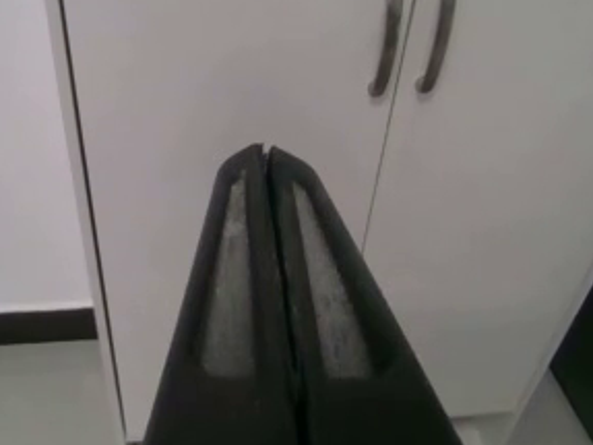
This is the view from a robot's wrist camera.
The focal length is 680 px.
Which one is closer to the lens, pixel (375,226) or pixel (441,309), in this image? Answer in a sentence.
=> The closer one is pixel (375,226).
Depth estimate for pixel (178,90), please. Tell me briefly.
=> Approximately 463 millimeters.
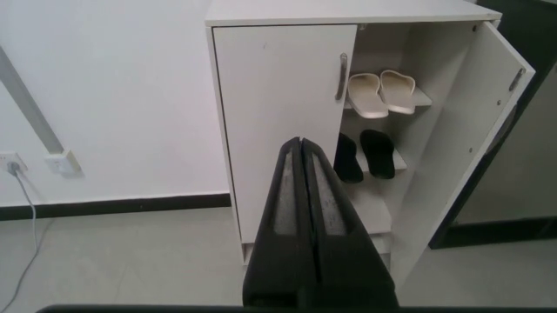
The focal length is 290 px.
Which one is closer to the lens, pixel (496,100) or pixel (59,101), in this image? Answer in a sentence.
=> The closer one is pixel (496,100).
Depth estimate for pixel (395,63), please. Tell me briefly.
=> Approximately 787 millimeters.
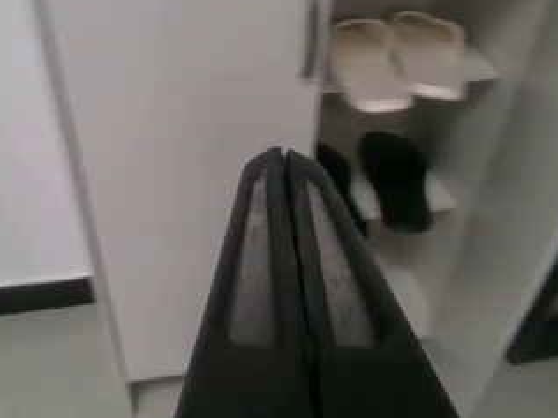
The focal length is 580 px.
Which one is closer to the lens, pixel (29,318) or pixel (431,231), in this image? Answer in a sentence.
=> The closer one is pixel (431,231).
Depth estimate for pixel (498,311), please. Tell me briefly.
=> Approximately 766 millimeters.
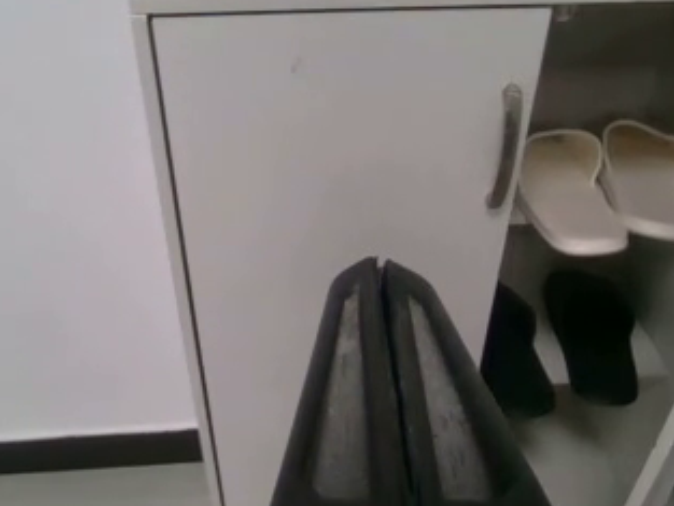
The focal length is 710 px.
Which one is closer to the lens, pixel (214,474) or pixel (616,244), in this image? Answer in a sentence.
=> The closer one is pixel (616,244).
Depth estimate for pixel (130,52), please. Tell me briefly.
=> Approximately 674 millimeters.
